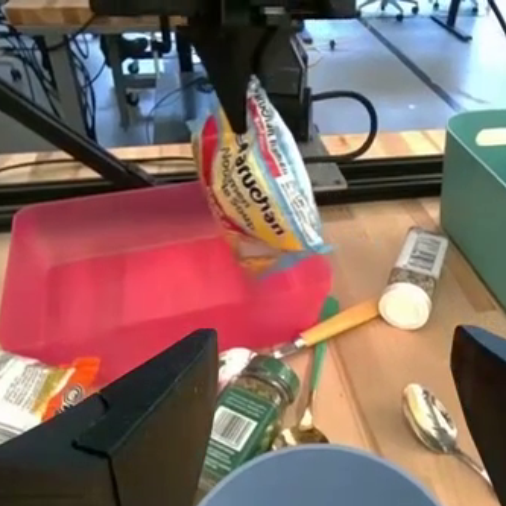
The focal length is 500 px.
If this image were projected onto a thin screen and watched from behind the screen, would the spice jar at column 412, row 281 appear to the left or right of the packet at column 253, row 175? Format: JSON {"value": "left"}
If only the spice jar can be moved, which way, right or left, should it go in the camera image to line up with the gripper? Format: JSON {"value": "left"}
